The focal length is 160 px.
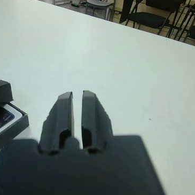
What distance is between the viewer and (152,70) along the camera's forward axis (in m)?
0.38

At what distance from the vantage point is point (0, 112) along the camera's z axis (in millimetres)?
175

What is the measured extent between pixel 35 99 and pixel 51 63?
121 mm

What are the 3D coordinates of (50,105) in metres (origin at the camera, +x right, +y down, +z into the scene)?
(-0.069, 0.013, 0.228)

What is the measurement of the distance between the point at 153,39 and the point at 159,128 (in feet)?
1.36

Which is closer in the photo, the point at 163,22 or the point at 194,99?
the point at 194,99

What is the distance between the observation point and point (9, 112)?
0.18 meters

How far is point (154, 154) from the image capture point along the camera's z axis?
0.20 m

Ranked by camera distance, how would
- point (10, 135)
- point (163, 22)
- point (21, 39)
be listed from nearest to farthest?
point (10, 135) < point (21, 39) < point (163, 22)

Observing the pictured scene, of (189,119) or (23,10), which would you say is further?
(23,10)

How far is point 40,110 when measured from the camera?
217 millimetres

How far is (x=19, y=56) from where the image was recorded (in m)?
0.33

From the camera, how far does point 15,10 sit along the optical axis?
2.004 ft

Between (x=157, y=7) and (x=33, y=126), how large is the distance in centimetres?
248.2

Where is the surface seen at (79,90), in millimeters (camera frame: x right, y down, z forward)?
(-31, -12, 271)

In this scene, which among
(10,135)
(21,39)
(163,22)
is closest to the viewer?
(10,135)

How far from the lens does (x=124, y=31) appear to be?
0.59 m

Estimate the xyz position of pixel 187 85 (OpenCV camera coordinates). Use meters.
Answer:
(0.183, -0.024, 0.353)

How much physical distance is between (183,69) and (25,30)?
1.437ft

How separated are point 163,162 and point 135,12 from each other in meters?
2.42

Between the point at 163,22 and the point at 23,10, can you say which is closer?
the point at 23,10

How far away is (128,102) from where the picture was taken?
0.27 meters

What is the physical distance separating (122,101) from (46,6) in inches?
26.75
